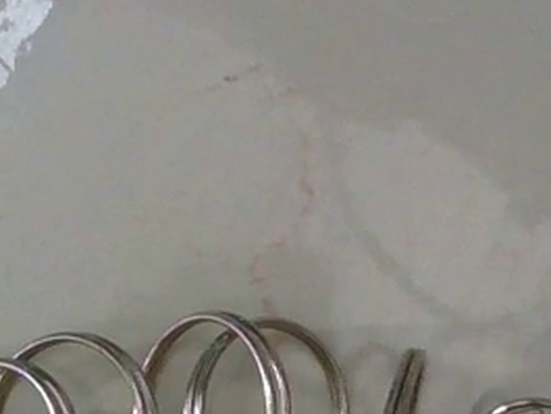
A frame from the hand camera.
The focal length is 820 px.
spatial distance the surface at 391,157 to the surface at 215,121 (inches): 1
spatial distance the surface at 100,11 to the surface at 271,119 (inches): 1
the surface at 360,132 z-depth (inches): 4
